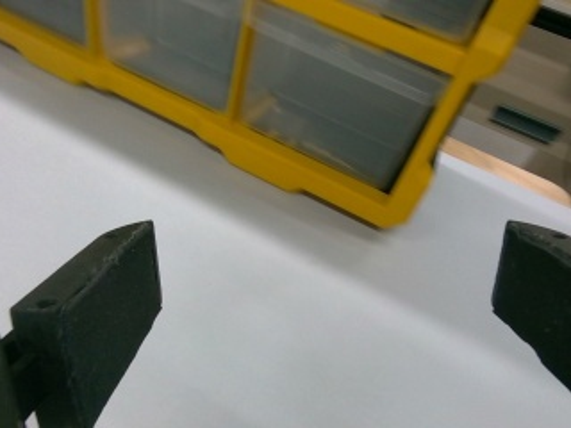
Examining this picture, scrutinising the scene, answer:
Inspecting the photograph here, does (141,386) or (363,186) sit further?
(363,186)

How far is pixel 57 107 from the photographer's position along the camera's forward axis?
0.275 meters

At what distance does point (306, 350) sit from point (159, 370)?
0.065m

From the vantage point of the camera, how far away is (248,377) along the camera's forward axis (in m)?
0.165

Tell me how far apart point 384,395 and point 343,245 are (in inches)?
3.61

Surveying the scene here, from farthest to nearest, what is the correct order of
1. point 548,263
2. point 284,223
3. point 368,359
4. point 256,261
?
point 284,223 > point 256,261 > point 368,359 > point 548,263

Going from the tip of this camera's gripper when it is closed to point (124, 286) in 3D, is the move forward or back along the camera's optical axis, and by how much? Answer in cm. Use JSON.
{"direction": "back", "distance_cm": 3.3}

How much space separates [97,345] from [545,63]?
139.6 cm

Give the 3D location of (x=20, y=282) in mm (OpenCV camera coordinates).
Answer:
(-117, 30, 171)

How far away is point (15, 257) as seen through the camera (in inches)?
7.09

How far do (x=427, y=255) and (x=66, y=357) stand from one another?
22.8 cm

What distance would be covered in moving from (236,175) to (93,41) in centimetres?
14.7

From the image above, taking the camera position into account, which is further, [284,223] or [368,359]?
[284,223]

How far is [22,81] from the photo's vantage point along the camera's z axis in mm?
289

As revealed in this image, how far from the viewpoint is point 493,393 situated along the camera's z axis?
7.34 inches

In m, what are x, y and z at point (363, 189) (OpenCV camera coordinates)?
(0.050, -0.015, 0.247)

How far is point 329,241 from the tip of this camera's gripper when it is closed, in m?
0.129

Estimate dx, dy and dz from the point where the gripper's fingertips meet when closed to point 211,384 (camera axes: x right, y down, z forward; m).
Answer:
(-0.041, 0.063, 0.046)

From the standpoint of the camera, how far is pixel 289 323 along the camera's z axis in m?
0.189

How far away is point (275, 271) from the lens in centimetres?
21.2

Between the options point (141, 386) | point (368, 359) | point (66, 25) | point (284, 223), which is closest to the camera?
point (141, 386)

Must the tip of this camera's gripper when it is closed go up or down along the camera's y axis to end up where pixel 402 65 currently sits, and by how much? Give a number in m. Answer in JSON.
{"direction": "up", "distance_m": 0.083}

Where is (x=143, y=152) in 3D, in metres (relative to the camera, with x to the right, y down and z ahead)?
(-0.095, -0.041, 0.261)

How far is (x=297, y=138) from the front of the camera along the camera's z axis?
258mm

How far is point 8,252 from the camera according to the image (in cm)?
18.1

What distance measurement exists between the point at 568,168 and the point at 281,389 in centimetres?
143.0

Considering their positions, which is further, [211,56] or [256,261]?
[211,56]
